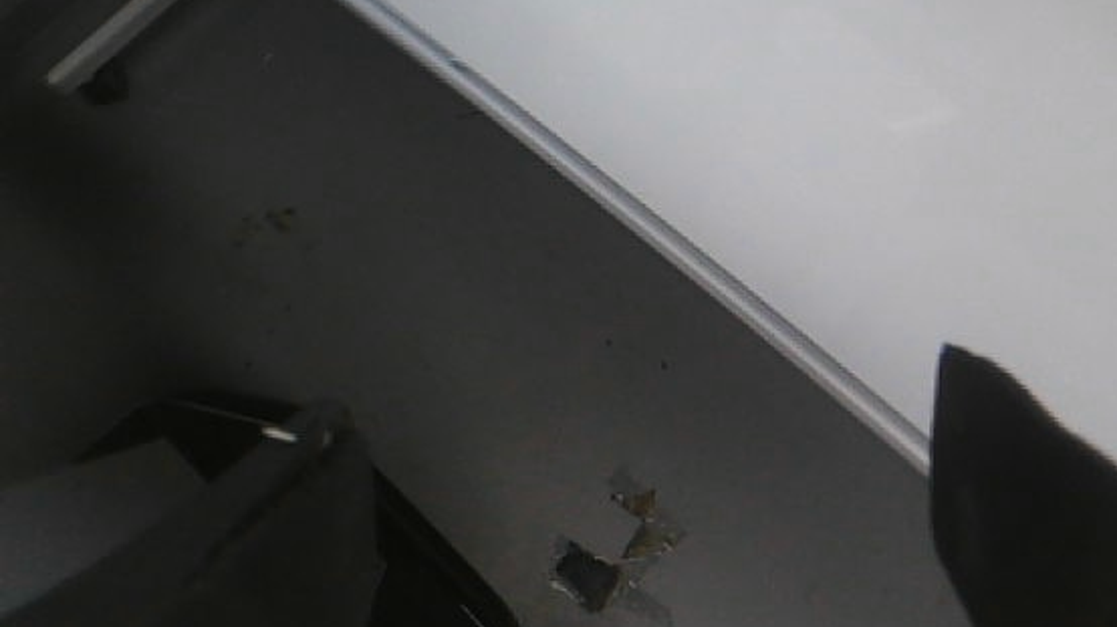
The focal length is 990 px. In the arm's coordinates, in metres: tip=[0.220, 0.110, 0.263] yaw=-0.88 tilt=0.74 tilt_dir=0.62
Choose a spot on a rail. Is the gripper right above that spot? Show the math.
Rail: pixel (605, 188)
Spot straight below the gripper: (604, 582)
Gap right in the picture ≈ -0.004 m
Gap up in the picture ≈ 0.168 m
Picture right, in the arm's axes = (cos(yaw), sin(yaw)) = (cos(-0.88), sin(-0.88)) = (0.637, -0.771)
Picture up, in the arm's axes = (-sin(yaw), cos(yaw)) = (0.771, 0.637)
Move = gap right · picture right + gap up · picture up = -0.004 · (0.637, -0.771) + 0.168 · (0.771, 0.637) = (0.127, 0.110) m
Goal = tip + move = (0.220, 0.110) + (0.127, 0.110) = (0.347, 0.220) m
Distance to move = √(0.127² + 0.110²) = 0.168 m
Lined up (within 0.02 m)? 0.168 ≥ 0.02, so no
